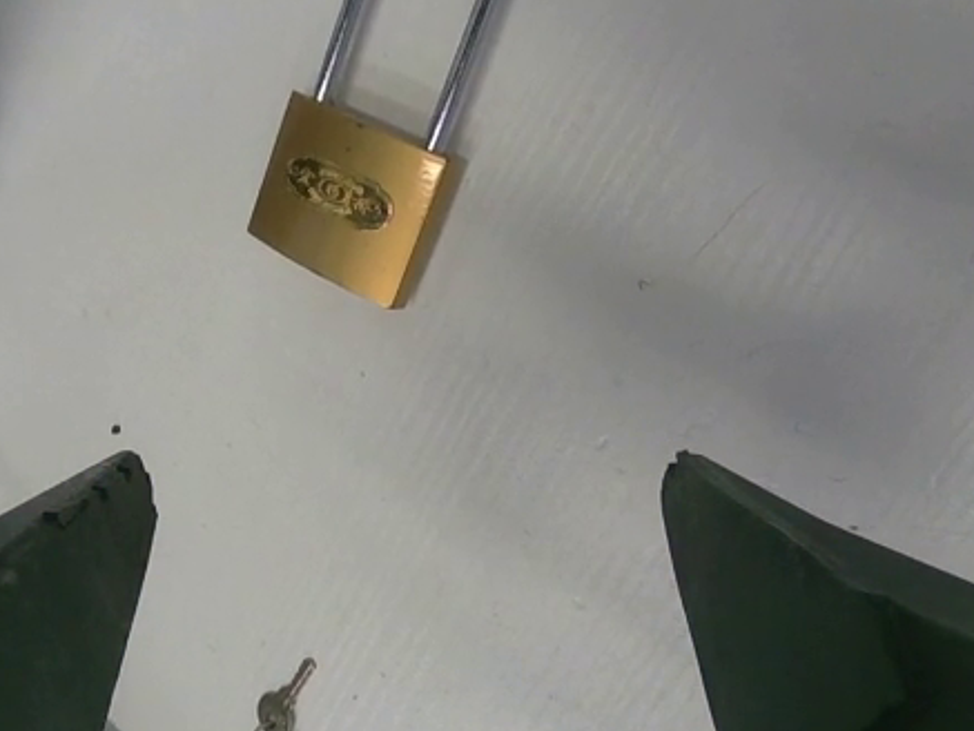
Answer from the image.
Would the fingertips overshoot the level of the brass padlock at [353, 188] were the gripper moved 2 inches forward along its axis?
no
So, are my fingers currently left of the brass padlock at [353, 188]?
no
